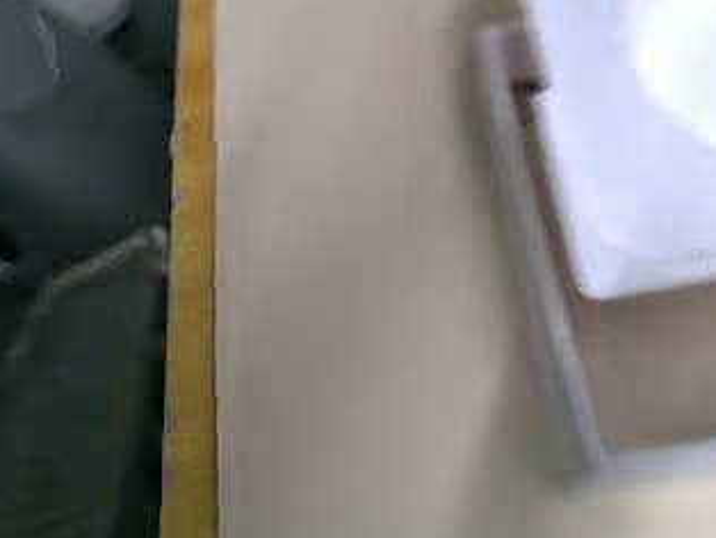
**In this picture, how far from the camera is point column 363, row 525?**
6.2 in

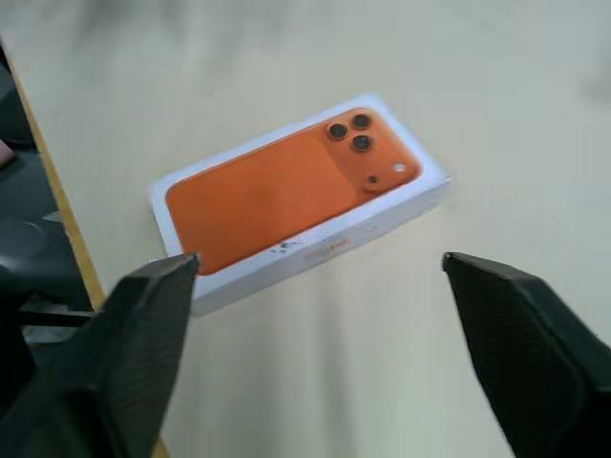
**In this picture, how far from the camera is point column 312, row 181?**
8.5 in

